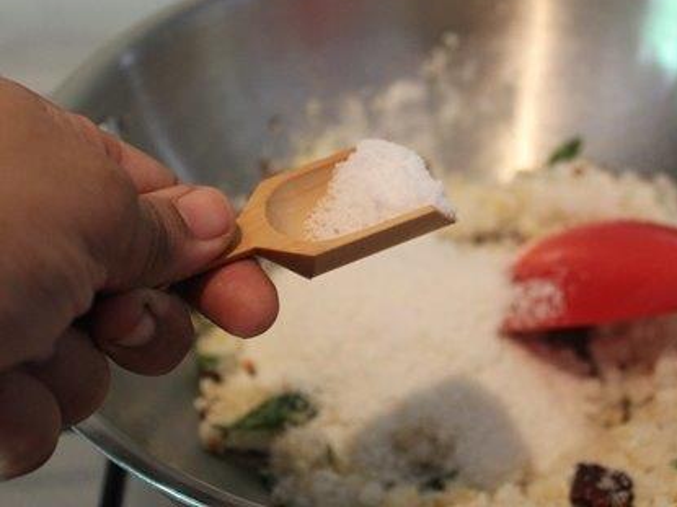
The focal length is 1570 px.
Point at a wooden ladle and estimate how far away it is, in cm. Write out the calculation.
Pixel: (289, 224)
Endpoints: (240, 224), (452, 220)
Span in the image = √((452 − 240)² + (224 − 220)²) = 212 px
True span ≈ 5.1 cm
Depth = focal length × true span ÷ span in the image = 1570 × 5.1 ÷ 212 = 37.8 cm
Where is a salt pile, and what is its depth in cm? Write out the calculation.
Pixel: (374, 191)
Endpoints: (305, 220), (428, 171)
Span in the image = √((428 − 305)² + (220 − 171)²) = 132 px
True span ≈ 3.2 cm
Depth = focal length × true span ÷ span in the image = 1570 × 3.2 ÷ 132 = 38.1 cm
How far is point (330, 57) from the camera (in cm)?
54.4
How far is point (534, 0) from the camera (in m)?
0.543
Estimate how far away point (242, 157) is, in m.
0.529
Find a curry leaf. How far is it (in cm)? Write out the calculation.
Pixel: (274, 414)
Endpoints: (224, 427), (312, 405)
Span in the image = √((312 − 224)² + (427 − 405)²) = 91 px
True span ≈ 2.7 cm
Depth = focal length × true span ÷ span in the image = 1570 × 2.7 ÷ 91 = 46.6 cm
